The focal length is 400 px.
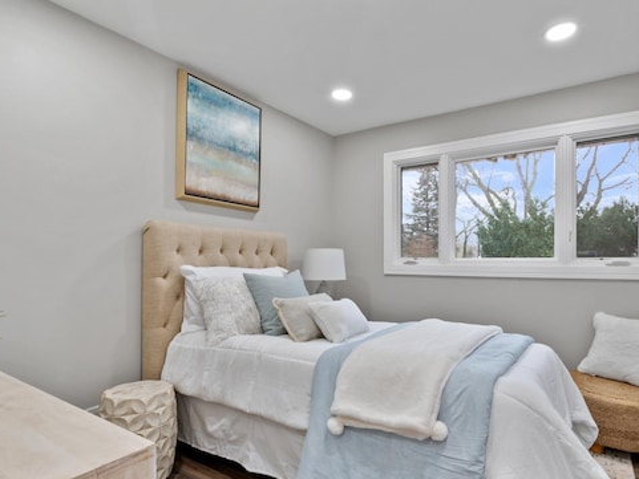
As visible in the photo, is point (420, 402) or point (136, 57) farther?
point (136, 57)

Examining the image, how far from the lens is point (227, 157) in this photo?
10.2ft

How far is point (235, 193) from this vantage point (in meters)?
3.16

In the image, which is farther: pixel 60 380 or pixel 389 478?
pixel 60 380

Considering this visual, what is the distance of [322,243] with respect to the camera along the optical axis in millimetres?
4102

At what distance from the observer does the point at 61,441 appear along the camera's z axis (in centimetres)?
102

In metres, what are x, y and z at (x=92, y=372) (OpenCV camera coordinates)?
(-1.27, 0.75, 2.33)

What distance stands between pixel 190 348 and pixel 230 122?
1.70 meters

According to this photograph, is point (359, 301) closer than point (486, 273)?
No

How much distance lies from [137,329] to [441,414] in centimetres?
192

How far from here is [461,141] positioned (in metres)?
3.44

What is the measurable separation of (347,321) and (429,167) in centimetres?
205

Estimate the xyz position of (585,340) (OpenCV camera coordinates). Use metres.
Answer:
(1.99, 0.76, 2.78)

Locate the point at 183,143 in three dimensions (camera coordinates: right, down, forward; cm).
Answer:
(-91, -64, 280)

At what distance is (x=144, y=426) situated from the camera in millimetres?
2036

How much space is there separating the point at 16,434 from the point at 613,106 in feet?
12.1

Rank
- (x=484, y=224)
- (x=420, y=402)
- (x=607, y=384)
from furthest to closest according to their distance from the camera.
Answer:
1. (x=484, y=224)
2. (x=607, y=384)
3. (x=420, y=402)

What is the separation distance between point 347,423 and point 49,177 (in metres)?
1.97

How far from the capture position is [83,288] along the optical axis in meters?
2.30

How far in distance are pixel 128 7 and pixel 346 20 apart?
117 centimetres

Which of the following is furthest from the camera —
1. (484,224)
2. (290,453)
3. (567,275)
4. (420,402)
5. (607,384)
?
(484,224)

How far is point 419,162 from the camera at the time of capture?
3764 millimetres

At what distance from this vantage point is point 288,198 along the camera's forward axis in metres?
3.73
